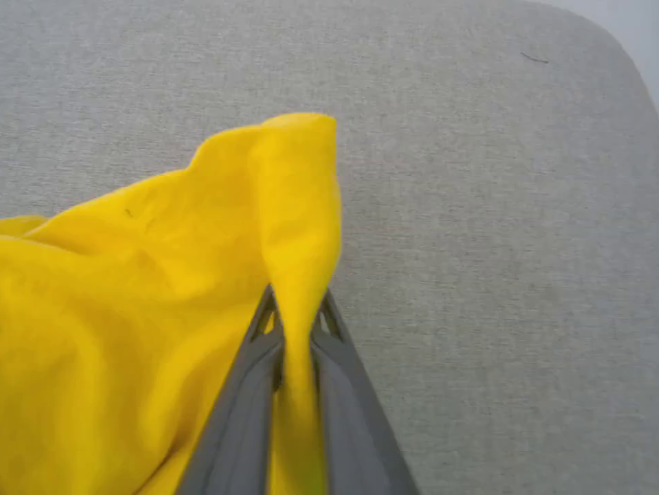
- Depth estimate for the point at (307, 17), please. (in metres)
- Its depth is about 0.246 m.
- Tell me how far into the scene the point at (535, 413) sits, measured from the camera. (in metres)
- I'd estimate 0.160 m.
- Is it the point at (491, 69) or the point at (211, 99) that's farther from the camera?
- My answer is the point at (491, 69).
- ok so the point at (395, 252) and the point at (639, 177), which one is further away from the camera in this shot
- The point at (639, 177), it's more distant.
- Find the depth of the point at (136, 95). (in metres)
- It's roughly 0.192 m from the lens.
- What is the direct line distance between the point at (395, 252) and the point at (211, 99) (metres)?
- I'd say 0.137 m.
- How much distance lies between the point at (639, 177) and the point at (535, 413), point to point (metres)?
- Estimated: 0.174 m.
